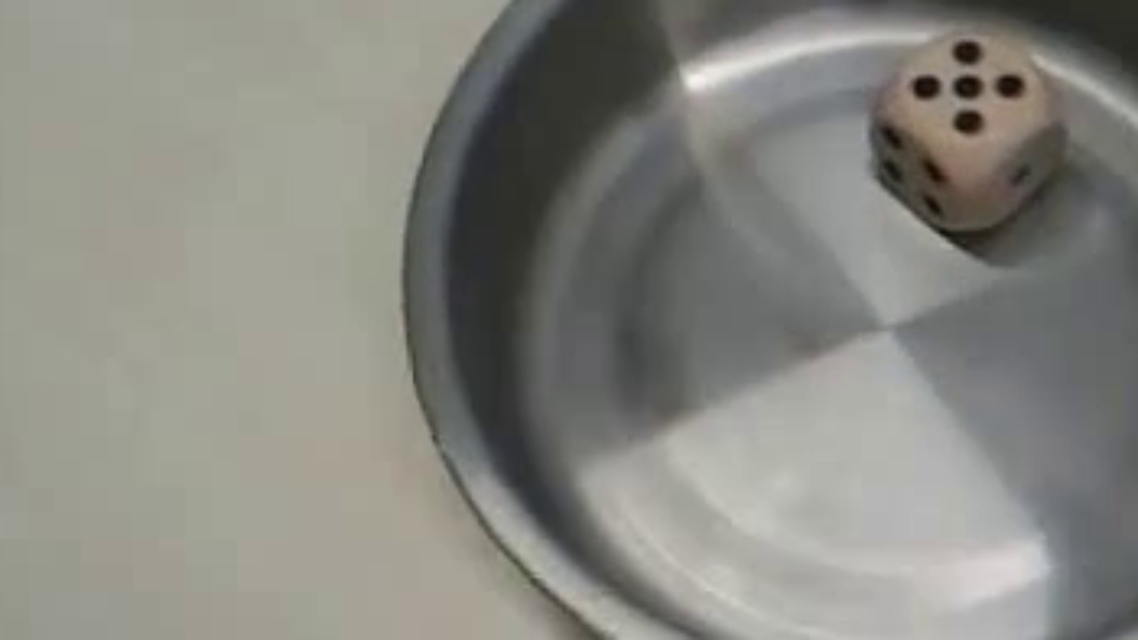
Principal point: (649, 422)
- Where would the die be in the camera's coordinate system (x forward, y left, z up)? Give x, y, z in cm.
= (31.5, -6.2, 5.8)
